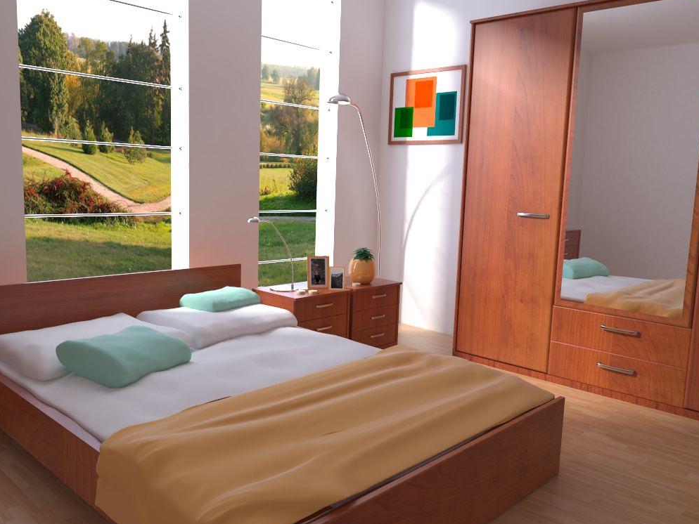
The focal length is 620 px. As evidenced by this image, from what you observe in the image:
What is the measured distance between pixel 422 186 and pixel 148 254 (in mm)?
2647

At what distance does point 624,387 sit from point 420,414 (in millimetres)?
1666

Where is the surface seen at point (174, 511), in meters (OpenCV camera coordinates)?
(-0.41, 0.59, 1.47)

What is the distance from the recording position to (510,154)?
11.4ft

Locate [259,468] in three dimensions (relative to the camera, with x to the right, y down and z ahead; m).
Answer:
(-0.23, 0.53, 1.59)

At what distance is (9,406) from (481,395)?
169cm

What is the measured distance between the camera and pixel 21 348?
2.39 m

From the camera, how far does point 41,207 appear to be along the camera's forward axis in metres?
4.99

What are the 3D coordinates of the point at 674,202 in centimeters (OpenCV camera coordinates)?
(152, -28, 292)

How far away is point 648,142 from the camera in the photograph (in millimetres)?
2981

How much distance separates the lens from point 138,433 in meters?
1.75

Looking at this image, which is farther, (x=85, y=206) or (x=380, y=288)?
(x=85, y=206)

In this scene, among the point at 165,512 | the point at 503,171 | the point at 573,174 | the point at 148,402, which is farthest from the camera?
the point at 503,171

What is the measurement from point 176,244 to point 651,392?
2.70 m

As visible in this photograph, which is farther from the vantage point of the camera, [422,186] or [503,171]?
[422,186]

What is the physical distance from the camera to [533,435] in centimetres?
214

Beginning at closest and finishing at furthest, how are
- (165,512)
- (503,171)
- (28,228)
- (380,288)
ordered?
1. (165,512)
2. (503,171)
3. (380,288)
4. (28,228)

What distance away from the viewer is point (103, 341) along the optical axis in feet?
7.57

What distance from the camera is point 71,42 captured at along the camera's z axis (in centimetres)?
501

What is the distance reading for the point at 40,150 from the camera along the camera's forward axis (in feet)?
16.2

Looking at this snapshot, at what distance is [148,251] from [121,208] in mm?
454

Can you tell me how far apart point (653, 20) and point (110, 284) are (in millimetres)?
2872

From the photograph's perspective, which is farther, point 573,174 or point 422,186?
point 422,186
